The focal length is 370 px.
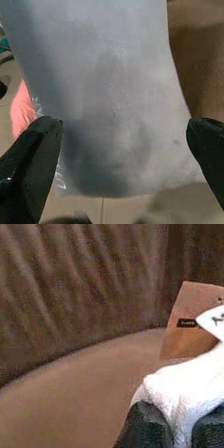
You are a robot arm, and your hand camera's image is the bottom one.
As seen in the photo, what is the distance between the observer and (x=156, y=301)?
0.598m

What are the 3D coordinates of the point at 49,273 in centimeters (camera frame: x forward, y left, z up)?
(52.4, 8.4, 8.4)

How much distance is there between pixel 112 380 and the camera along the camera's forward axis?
0.533m

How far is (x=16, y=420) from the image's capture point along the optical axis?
1.644 feet

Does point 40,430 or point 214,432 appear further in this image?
point 40,430

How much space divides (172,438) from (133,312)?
20.63 inches

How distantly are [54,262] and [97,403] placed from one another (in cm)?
20.2

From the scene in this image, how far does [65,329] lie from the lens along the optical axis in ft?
1.860

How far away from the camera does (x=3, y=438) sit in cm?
48.2

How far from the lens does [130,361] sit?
56.1 cm

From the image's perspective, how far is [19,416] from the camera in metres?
0.505

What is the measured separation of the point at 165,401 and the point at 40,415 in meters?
0.440

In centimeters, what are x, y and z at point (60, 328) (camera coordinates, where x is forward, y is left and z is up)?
(56.2, 7.6, 0.9)

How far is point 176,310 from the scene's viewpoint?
5.80 inches

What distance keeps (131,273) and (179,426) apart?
49.8cm

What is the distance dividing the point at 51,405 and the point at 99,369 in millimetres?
91

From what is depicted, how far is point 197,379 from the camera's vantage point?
8.9cm

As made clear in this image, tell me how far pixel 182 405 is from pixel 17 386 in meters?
0.502

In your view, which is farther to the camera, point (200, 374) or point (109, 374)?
point (109, 374)

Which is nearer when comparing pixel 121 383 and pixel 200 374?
pixel 200 374

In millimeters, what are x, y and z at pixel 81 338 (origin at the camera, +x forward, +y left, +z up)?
(585, 47, -6)
